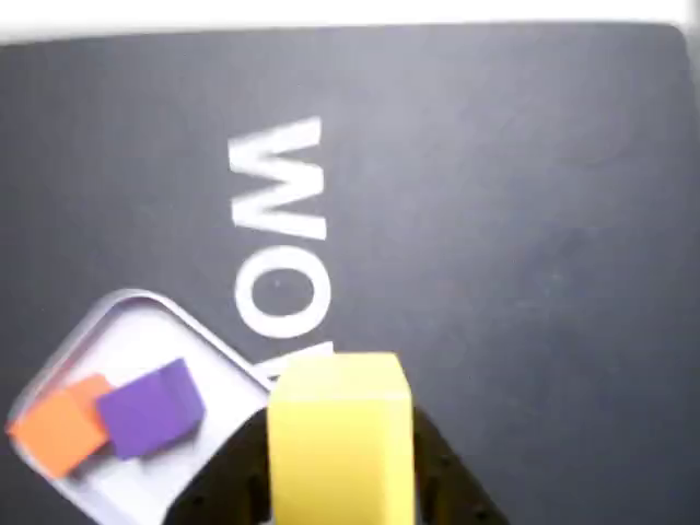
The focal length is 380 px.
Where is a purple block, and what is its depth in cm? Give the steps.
Position in the image: (149, 412)
Edge pixels: (137, 379), (166, 443)
Size in the image = √((166 - 137)² + (443 - 379)²) = 70 px
Actual size ≈ 2.9 cm
Depth = focal length · actual size / size in the image = 380 · 2.9 / 70 = 15.7 cm
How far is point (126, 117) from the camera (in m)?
0.173
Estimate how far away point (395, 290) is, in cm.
18.1
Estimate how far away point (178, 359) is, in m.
0.169
